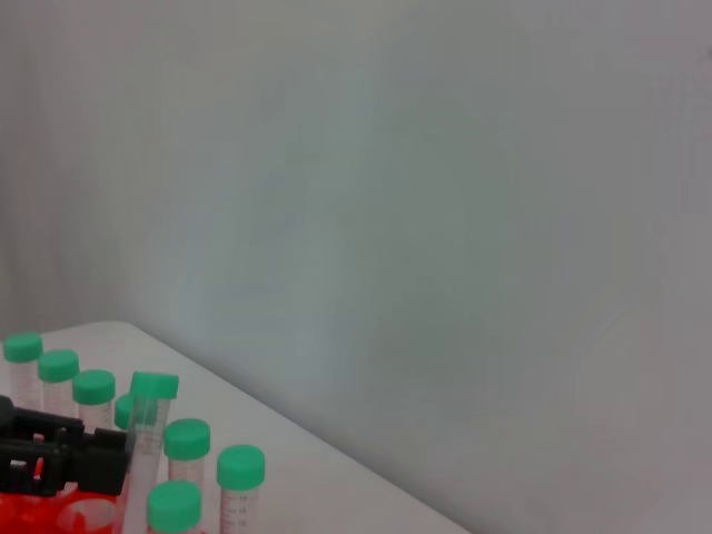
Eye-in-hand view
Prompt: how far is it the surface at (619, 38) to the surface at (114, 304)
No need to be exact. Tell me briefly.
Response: 55 cm

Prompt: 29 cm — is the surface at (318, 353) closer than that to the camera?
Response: no

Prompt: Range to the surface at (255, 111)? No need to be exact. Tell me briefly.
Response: Roughly 51 cm.

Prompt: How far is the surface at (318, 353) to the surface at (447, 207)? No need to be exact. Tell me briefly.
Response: Close to 17 cm.

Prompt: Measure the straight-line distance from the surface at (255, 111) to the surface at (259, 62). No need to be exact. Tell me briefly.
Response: ~4 cm

